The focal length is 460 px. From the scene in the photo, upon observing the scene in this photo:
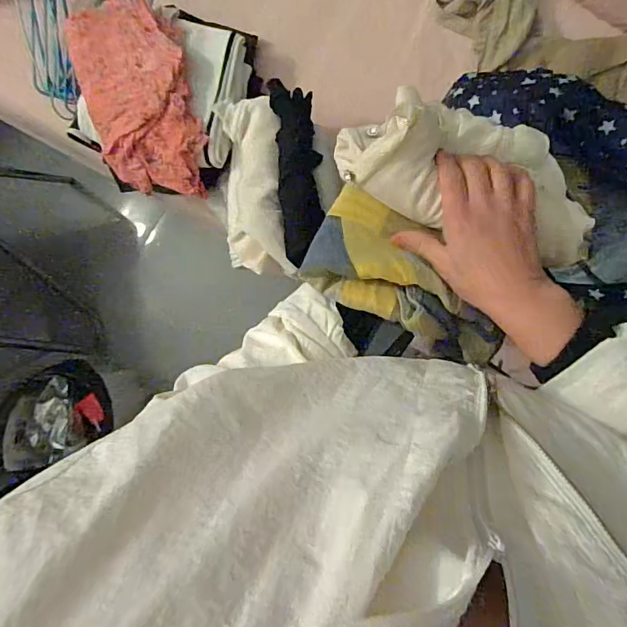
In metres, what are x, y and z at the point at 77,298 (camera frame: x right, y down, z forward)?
(-0.615, -0.052, 1.276)

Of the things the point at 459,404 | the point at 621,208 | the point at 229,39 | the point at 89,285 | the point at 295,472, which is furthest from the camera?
the point at 89,285

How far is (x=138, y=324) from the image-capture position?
1.562 m

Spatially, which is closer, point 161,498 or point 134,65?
point 161,498

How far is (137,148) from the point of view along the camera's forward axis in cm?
72.5

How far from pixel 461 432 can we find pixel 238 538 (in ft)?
0.378

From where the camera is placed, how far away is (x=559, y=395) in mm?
324

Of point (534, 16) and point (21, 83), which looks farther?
point (21, 83)

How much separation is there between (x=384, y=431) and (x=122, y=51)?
75.3 centimetres

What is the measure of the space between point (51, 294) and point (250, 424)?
3.780ft

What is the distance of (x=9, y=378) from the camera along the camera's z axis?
1.164 metres

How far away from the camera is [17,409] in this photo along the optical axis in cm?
113.4

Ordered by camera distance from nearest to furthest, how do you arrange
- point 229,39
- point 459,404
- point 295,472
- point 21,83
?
point 295,472, point 459,404, point 229,39, point 21,83

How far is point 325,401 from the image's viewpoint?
0.288 m

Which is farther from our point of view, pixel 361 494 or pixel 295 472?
pixel 295 472

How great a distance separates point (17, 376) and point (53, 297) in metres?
0.197

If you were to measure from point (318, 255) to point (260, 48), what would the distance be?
643mm

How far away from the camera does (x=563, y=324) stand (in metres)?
0.336

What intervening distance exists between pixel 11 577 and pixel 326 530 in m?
0.112

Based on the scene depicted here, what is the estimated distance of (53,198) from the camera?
122.0 centimetres

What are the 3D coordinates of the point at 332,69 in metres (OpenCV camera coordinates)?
(0.039, -0.485, 0.851)

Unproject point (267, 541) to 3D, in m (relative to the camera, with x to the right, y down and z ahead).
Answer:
(-0.017, 0.089, 0.200)

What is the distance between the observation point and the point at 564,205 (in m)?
0.391
